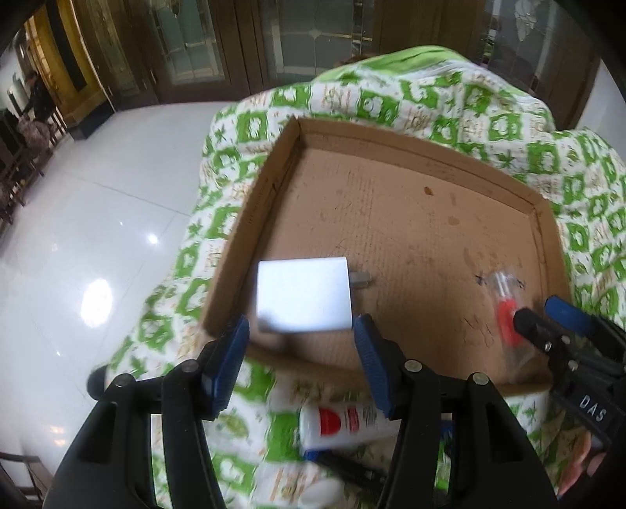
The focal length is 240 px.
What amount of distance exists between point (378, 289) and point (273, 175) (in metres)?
0.120

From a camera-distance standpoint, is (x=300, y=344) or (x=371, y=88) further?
(x=371, y=88)

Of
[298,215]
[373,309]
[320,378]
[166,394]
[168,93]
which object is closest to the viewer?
[166,394]

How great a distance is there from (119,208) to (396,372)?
1.164 meters

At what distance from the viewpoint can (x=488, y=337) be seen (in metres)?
0.145

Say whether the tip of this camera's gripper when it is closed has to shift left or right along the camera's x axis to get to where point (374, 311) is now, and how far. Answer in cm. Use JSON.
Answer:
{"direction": "right", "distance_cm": 5.1}

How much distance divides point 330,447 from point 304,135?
26.0cm

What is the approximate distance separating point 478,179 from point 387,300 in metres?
0.168

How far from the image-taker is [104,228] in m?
0.797

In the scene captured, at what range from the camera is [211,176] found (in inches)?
11.34

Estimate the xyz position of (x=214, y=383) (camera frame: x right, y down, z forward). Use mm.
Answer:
(-30, 43, 71)

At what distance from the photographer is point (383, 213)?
0.193m

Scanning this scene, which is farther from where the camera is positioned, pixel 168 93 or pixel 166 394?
pixel 168 93

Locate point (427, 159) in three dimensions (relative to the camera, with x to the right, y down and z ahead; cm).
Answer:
(12.2, -9.6, 19.9)

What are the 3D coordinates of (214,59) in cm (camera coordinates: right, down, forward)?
(-47.7, -108.3, 92.3)

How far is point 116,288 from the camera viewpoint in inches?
26.57

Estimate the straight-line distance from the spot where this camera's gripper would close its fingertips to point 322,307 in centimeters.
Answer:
1.5

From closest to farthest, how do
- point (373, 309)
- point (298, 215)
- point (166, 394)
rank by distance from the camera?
point (166, 394) < point (373, 309) < point (298, 215)

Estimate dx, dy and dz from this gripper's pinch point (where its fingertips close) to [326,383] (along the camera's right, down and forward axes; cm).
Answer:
(1.5, 4.1, 0.0)

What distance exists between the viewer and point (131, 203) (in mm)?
838

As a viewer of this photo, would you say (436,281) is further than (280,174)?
No

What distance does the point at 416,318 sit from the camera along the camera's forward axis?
15.5 centimetres

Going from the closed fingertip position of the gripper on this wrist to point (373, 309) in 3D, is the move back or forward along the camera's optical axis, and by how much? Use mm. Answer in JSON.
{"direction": "forward", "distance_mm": 30}

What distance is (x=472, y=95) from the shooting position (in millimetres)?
172

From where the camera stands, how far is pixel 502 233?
0.599ft

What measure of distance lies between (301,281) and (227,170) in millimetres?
195

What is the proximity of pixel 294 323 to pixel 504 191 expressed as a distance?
0.257 m
